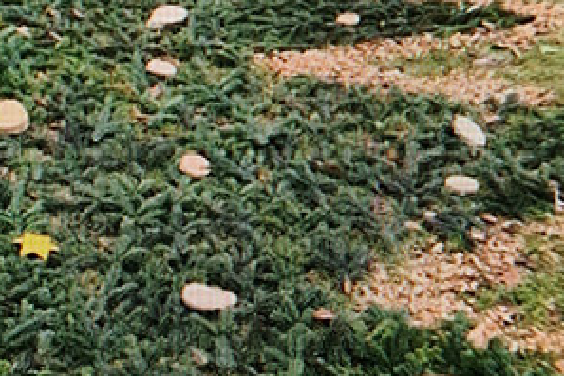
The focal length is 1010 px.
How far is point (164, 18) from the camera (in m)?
3.514
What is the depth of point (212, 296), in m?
2.479
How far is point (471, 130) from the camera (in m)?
3.082
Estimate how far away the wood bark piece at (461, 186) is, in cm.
289.5
